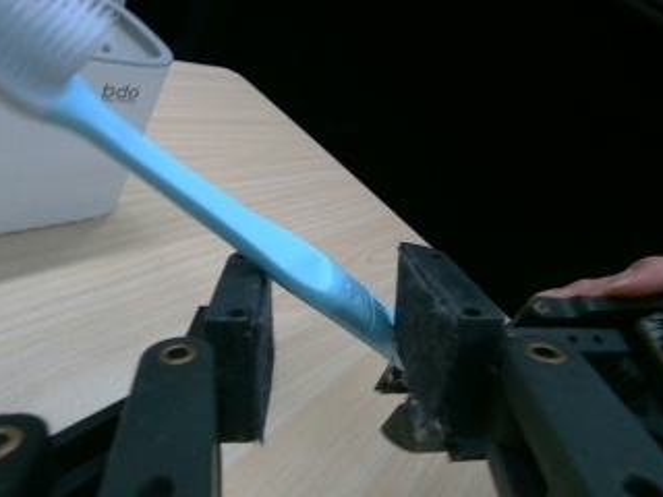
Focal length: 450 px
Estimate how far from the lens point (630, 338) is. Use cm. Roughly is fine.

17 centimeters, roughly.

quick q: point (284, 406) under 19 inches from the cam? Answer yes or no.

Yes.

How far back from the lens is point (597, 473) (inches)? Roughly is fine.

It's roughly 2 inches from the lens.

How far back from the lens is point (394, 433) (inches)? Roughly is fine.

Somewhere near 6 inches.

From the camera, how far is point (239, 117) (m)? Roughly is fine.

Its depth is about 0.51 meters.

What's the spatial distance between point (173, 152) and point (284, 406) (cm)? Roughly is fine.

Roughly 24 centimeters in a straight line.

